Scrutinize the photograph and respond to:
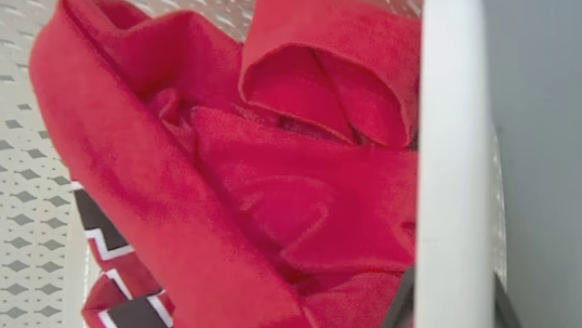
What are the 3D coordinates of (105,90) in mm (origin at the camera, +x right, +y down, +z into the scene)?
(-53, -21, 178)

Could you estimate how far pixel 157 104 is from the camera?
0.187 m

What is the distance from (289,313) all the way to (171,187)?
0.169 feet

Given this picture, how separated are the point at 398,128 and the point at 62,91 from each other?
0.337 ft

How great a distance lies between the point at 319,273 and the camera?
0.165 metres

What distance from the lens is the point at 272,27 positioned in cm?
16.6

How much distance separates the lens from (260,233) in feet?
0.561

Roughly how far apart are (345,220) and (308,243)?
1.4 cm

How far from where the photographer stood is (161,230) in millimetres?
171

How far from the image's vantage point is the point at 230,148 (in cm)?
17.9

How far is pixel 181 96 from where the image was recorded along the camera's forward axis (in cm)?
18.9

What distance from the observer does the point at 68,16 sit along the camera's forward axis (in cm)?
18.3

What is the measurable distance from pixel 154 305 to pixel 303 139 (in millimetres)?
79

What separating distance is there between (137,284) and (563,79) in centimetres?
18.0

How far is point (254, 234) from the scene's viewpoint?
17.1 cm

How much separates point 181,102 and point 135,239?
46 millimetres

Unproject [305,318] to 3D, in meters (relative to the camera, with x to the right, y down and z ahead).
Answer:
(0.004, 0.044, 0.152)

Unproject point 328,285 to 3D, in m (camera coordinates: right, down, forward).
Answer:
(0.011, 0.037, 0.164)
